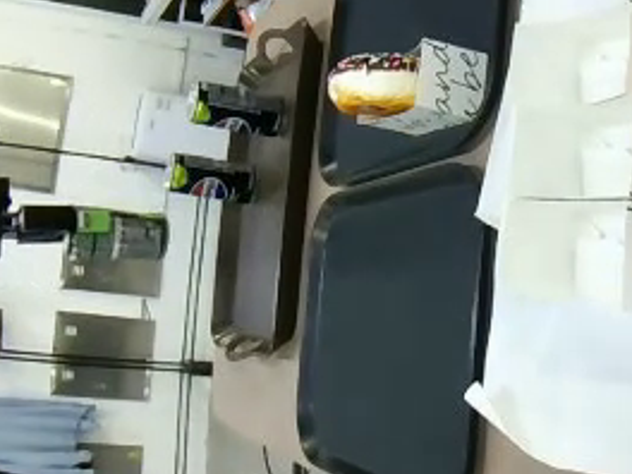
1. Tell me the distance from the viewpoint to pixel (x=585, y=379).
452 millimetres.
2. Tell me the distance from the viewpoint to pixel (x=314, y=44).
994 millimetres.
3. Tell me the distance from the viewpoint to pixel (x=262, y=82).
1154 millimetres.
4. Tell me the distance from the viewpoint to pixel (x=503, y=233).
508 millimetres.
5. Tell me the distance from the viewpoint to pixel (x=101, y=434).
3473 millimetres.
6. Tell me the distance from the viewpoint to pixel (x=523, y=247).
496 millimetres.
7. For this image, determine the depth of pixel (x=87, y=460).
3399 millimetres.
